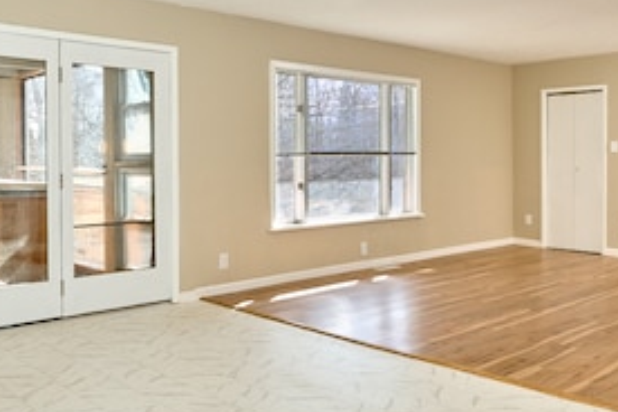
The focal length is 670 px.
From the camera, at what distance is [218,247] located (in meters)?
5.77

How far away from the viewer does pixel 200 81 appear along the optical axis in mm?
5516

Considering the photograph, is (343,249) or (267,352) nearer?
(267,352)

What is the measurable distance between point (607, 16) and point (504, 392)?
3.82 metres

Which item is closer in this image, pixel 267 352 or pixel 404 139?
pixel 267 352

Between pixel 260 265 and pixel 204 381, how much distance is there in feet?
8.27

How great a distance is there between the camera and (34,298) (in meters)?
4.76

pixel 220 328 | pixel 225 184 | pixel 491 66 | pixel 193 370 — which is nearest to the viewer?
pixel 193 370

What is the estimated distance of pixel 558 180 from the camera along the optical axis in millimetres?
8325

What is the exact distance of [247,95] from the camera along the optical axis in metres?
5.84

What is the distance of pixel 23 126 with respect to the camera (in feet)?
15.1

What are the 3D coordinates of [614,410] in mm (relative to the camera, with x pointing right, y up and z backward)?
(1425, -948, -3121)

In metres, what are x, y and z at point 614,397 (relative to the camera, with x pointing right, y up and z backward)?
(1.50, -0.93, -3.29)

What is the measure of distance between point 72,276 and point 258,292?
5.24ft

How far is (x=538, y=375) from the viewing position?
3.62 m

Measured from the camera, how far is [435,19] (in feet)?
19.0

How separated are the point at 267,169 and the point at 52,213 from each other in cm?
197

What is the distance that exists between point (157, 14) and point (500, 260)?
454 cm

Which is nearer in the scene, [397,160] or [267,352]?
[267,352]

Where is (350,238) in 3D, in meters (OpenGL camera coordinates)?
(0.43, -0.32, -6.83)

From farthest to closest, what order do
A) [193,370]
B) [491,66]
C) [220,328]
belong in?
[491,66]
[220,328]
[193,370]

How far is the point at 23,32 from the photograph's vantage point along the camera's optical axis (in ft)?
14.9

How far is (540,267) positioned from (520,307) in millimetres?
1981
